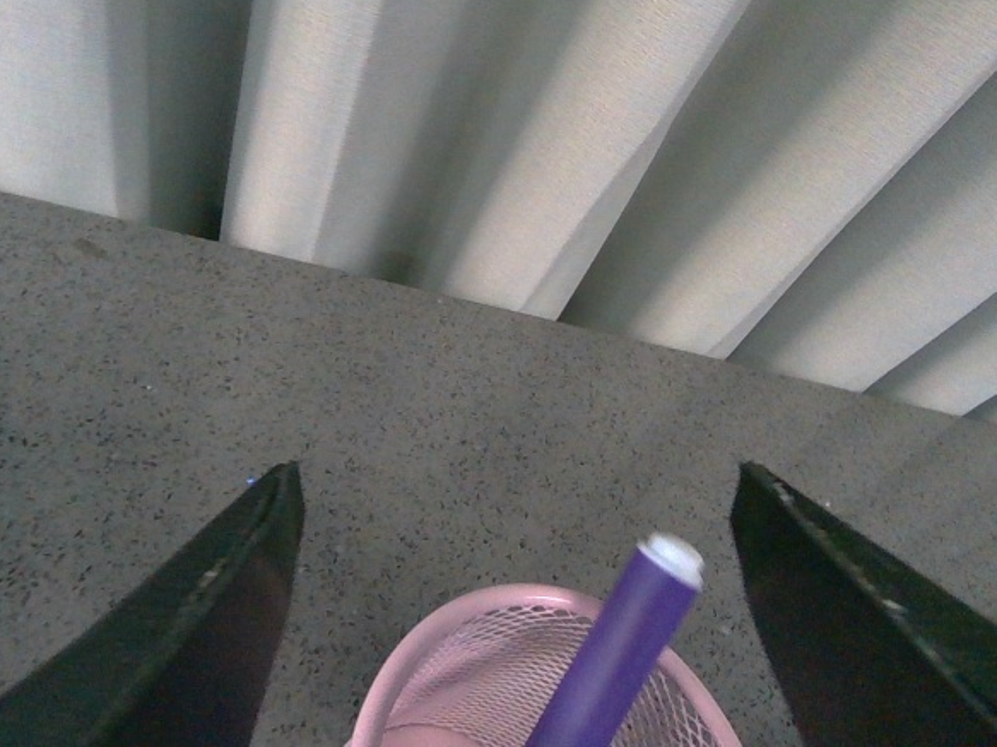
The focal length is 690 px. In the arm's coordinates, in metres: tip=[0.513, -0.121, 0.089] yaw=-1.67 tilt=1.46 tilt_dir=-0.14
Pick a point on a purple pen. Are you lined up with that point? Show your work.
Purple pen: pixel (657, 588)
Spot straight below the gripper: (404, 663)
Gap right in the picture ~ 0.046 m
Gap up in the picture ~ 0.013 m
Picture right, in the arm's axes = (cos(yaw), sin(yaw)) = (cos(-1.67), sin(-1.67)) = (-0.099, -0.995)
Picture up, in the arm's axes = (-sin(yaw), cos(yaw)) = (0.995, -0.099)
Move = gap right * picture right + gap up * picture up = 0.046 * (-0.099, -0.995) + 0.013 * (0.995, -0.099) = (0.008, -0.047) m
New position = tip + move = (0.513, -0.121) + (0.008, -0.047) = (0.521, -0.168) m
Distance to move = sqrt(0.008**2 + (-0.047)**2) = 0.048 m
Lined up (within 0.02 m)? 0.048 >= 0.02, so no
